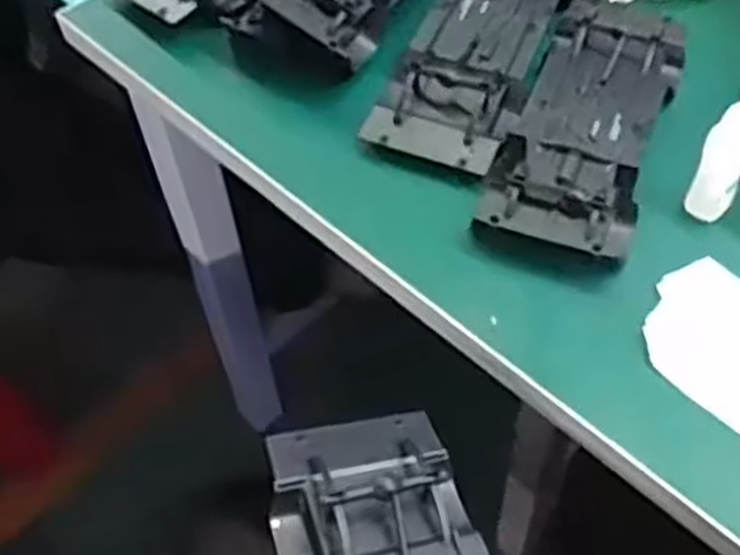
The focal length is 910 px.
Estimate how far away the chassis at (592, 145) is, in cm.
49.3
